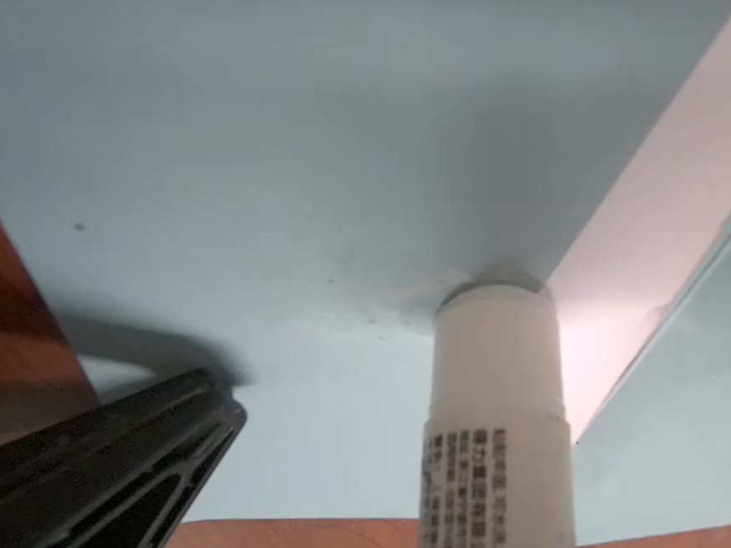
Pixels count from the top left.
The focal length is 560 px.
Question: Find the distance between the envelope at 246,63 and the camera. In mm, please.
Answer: 73 mm

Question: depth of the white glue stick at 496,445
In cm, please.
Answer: 8.6 cm

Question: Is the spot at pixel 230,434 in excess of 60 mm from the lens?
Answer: yes

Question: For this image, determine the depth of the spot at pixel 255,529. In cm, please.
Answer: 20.8 cm

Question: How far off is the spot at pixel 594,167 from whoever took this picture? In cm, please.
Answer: 8.0 cm

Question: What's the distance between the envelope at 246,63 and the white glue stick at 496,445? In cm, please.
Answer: 6.1 cm

